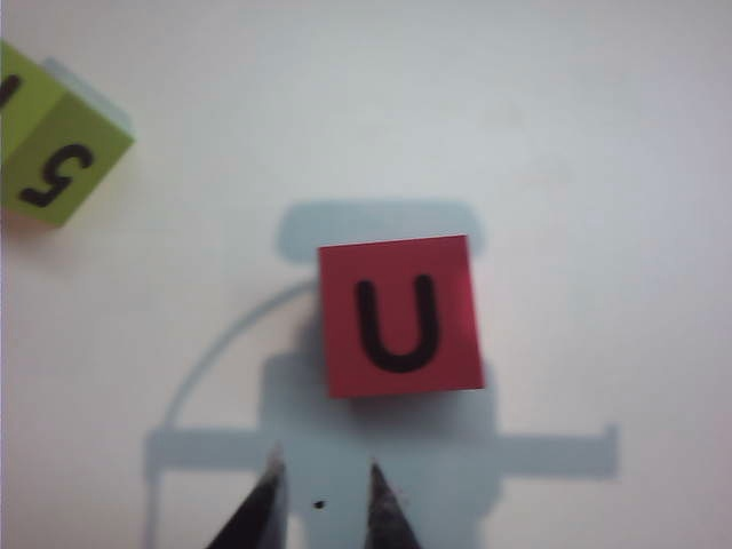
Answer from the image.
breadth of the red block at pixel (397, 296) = 4.9 cm
